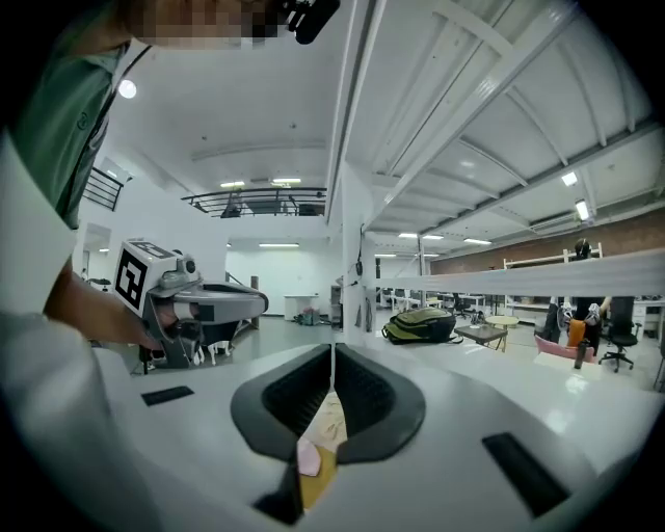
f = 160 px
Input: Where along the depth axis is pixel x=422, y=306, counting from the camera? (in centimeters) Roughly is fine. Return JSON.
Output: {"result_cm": 128}
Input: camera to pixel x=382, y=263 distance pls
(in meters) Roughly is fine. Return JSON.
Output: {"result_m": 6.00}
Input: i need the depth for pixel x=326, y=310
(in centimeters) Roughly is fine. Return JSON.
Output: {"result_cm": 480}
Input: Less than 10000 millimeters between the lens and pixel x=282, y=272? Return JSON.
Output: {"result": true}
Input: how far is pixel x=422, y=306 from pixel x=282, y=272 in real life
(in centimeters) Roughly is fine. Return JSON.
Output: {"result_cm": 427}
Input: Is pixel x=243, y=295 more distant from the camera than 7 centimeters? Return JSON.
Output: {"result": true}
